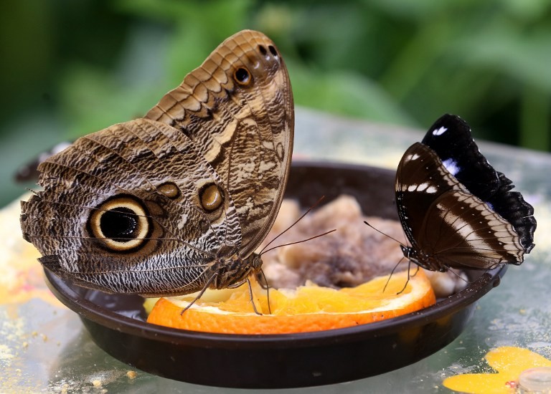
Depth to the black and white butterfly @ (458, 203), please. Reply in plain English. Its depth is about 34.1 centimetres.
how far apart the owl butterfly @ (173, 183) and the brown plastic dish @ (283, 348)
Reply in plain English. Looks like 6.6 centimetres.
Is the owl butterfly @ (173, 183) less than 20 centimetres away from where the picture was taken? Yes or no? No
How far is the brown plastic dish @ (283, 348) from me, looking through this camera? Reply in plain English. Roughly 30.2 centimetres.
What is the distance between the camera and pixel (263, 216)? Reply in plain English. I'd say 34.5 centimetres.
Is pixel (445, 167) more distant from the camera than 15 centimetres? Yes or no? Yes
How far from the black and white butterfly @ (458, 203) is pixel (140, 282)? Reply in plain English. Around 9.7 centimetres.
